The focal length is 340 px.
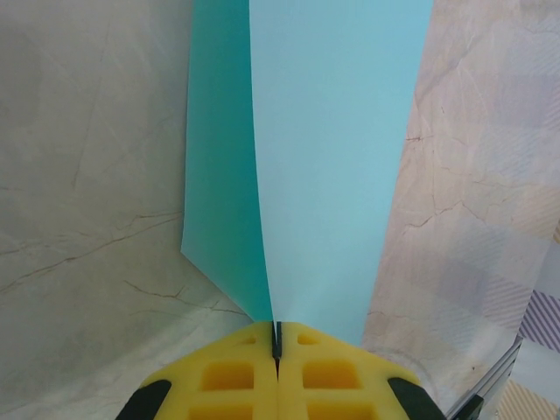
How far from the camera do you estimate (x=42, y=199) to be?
0.069 meters

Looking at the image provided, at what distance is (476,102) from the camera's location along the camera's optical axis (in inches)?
7.60

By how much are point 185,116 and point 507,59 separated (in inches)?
8.40

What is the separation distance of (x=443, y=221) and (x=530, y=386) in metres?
0.599

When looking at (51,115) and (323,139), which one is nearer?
(51,115)

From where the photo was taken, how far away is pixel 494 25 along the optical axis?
7.14 inches

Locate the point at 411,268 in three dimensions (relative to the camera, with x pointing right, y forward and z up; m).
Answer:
(0.079, 0.198, -0.033)

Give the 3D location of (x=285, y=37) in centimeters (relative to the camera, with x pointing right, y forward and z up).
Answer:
(0.3, 8.9, 4.5)

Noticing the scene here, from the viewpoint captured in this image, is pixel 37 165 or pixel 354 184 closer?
pixel 37 165

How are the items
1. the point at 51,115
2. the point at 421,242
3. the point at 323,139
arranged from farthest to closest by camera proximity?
the point at 421,242 → the point at 323,139 → the point at 51,115

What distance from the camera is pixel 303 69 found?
0.096m

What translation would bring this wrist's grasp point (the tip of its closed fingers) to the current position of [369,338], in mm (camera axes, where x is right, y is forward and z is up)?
(51, 95, -35)

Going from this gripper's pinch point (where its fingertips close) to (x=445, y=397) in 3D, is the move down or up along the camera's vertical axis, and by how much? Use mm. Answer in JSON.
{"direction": "down", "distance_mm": 154}

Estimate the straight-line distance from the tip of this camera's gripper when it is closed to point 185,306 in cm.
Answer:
2.9

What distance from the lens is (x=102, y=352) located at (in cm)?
8.7

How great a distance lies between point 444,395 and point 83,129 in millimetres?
396

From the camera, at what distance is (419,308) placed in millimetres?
225

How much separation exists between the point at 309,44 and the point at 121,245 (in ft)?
0.239

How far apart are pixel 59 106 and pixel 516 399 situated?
2.662 ft

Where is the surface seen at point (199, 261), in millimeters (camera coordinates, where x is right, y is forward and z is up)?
(-20, 92, -13)

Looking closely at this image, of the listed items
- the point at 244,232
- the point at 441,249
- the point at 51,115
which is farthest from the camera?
the point at 441,249

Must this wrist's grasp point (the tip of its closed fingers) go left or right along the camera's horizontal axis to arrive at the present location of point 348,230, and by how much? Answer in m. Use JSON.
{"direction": "right", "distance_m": 0.028}

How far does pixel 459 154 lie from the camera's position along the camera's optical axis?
19.9 centimetres

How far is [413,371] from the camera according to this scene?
0.831ft

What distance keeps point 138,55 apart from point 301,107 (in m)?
0.045

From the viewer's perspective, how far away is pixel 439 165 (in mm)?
185

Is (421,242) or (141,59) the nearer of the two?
(141,59)
